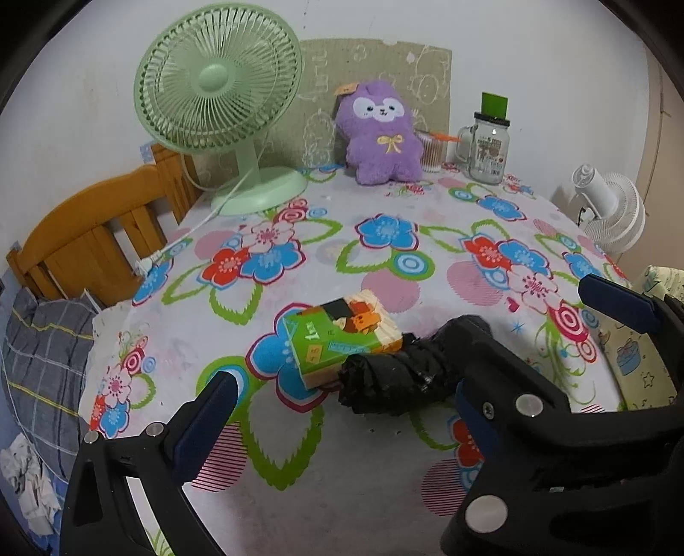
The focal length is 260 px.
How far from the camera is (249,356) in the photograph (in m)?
0.193

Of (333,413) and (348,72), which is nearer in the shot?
(333,413)

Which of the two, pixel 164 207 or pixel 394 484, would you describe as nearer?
pixel 394 484

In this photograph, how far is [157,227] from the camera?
49.6 cm

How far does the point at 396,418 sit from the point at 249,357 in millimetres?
118

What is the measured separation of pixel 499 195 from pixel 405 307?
0.349 m

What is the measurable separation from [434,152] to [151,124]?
48.0cm

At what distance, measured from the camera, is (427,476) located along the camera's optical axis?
12.7 centimetres

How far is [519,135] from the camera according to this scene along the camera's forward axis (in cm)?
47.2

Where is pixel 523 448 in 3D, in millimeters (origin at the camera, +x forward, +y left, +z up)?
(39, -38, -32)

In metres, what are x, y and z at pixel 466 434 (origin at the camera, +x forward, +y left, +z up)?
(0.142, -0.079, -0.088)

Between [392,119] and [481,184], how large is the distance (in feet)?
0.690

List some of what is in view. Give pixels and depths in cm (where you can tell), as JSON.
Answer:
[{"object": "cotton swab cup", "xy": [432, 149], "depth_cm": 42.9}, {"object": "glass mug jar", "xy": [487, 145]}, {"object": "flowered tablecloth", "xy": [384, 239], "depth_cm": 29.4}, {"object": "green desk fan", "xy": [218, 102], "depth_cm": 21.2}, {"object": "black folded umbrella", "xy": [393, 377], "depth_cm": 14.3}, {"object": "purple plush toy", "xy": [380, 132], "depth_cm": 36.4}]

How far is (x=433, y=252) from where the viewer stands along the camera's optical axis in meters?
0.273

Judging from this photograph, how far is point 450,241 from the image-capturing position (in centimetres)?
28.7

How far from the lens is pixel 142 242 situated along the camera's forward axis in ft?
1.633

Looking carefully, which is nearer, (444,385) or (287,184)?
(444,385)

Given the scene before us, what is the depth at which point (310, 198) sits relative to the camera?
385 mm
